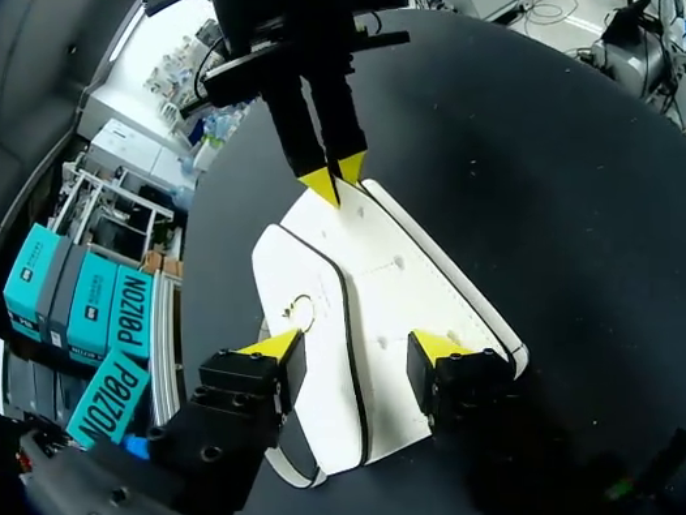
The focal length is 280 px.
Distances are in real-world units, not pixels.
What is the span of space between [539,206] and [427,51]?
236 millimetres

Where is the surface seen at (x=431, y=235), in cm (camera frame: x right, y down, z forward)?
(6.2, -1.5, 18.7)

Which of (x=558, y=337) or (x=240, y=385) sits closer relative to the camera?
(x=240, y=385)

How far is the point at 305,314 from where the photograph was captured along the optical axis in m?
0.172

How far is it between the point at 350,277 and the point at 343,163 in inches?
2.82

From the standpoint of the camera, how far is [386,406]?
118 mm

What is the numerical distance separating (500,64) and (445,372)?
0.260 m

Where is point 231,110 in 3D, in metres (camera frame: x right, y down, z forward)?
(-1.703, -2.162, 3.467)

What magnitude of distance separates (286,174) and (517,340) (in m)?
0.324

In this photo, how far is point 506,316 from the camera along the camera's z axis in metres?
0.138

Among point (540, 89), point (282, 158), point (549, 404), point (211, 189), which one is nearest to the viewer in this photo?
point (549, 404)

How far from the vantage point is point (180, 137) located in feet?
13.107

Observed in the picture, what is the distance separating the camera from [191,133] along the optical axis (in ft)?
12.967

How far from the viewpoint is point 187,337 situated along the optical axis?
1.445 feet

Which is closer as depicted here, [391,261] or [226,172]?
[391,261]

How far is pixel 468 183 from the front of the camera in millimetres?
177

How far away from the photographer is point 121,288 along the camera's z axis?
29.78 inches

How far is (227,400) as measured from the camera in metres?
0.071

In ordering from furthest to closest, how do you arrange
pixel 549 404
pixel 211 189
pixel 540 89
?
pixel 211 189 → pixel 540 89 → pixel 549 404

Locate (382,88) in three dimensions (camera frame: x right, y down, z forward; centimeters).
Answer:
(4.5, -19.6, 27.5)

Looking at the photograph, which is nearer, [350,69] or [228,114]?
[350,69]

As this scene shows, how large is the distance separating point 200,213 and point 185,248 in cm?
9.2

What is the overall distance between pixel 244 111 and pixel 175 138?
5.043ft
